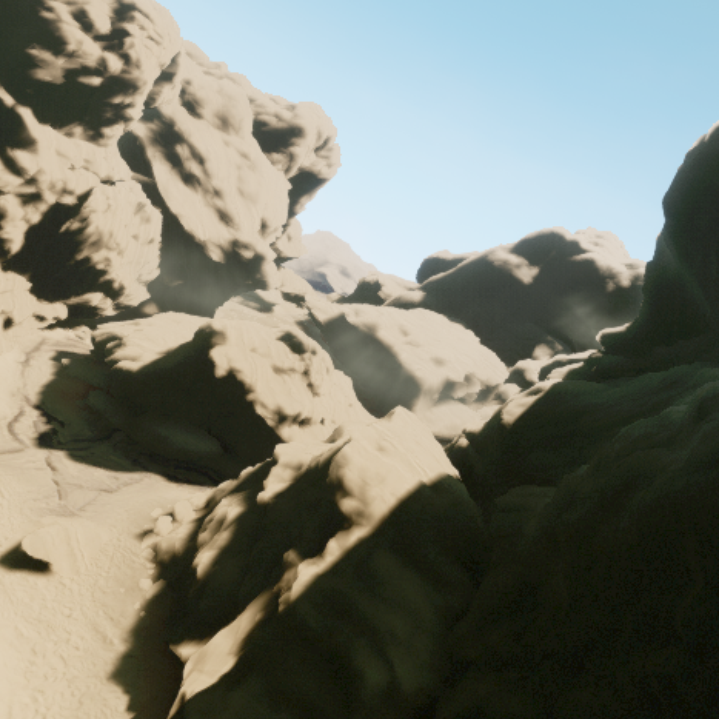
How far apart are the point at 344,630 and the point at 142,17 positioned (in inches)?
2525

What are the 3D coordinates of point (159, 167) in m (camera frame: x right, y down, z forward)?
(-29.33, -28.76, 73.45)

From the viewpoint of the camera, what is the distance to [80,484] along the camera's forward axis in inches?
1356

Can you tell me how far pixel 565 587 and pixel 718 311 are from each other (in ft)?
94.0

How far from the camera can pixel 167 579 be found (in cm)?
2855

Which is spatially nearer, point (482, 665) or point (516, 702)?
point (516, 702)

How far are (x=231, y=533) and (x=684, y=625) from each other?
891 inches

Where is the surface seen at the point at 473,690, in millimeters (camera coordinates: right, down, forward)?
(4271, 12052, 18780)

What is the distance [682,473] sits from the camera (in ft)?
41.7

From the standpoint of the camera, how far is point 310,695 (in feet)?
64.1

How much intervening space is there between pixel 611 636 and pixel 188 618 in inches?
745

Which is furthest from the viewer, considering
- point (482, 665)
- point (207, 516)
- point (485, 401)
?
point (485, 401)

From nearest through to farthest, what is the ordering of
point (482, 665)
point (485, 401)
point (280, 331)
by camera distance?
1. point (482, 665)
2. point (280, 331)
3. point (485, 401)

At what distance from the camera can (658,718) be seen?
12.7 meters

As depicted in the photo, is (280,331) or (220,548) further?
(280,331)

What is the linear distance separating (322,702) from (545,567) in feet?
32.7

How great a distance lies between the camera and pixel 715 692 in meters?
11.3

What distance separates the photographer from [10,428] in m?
37.4

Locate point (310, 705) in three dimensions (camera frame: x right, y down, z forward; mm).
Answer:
(-1701, 12629, 19351)

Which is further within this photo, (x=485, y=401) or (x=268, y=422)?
(x=485, y=401)

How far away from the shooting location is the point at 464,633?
21338 millimetres

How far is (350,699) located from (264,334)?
104 ft

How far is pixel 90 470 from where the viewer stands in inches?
1424
